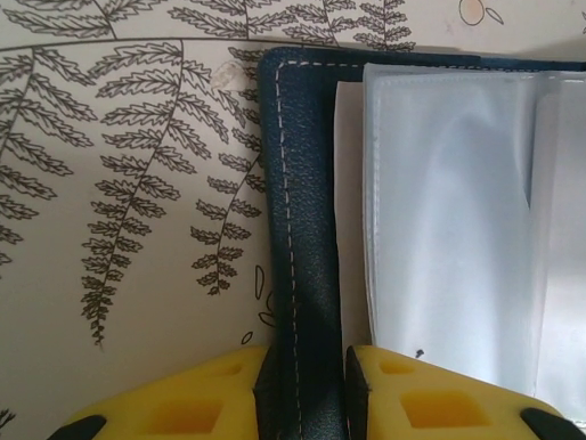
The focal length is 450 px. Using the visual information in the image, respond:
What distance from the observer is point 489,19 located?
113 millimetres

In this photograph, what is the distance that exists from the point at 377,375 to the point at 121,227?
5.2 centimetres

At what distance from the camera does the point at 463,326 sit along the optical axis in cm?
10.4

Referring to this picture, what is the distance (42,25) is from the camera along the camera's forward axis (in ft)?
0.238

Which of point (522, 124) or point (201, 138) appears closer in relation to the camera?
point (201, 138)

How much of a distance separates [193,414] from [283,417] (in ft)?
0.093

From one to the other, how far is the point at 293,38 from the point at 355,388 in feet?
0.225

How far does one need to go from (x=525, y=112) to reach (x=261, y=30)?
0.067 meters

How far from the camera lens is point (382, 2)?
0.099 meters

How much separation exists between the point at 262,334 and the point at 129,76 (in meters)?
0.057

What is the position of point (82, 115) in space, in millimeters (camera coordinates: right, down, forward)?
(-36, -18, 76)

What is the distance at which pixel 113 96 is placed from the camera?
0.256 ft

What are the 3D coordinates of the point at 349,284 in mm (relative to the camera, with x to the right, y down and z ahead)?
(12, 14, 95)

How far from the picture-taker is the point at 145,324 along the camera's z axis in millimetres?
85

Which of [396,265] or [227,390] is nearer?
[227,390]

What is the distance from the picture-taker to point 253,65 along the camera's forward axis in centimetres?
8.8

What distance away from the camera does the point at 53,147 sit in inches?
2.96

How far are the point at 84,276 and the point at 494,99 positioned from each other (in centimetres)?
9.4

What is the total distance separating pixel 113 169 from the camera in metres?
0.079

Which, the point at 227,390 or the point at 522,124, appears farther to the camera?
the point at 522,124

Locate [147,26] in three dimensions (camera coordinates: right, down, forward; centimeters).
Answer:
(-2.6, -3.5, 7.9)
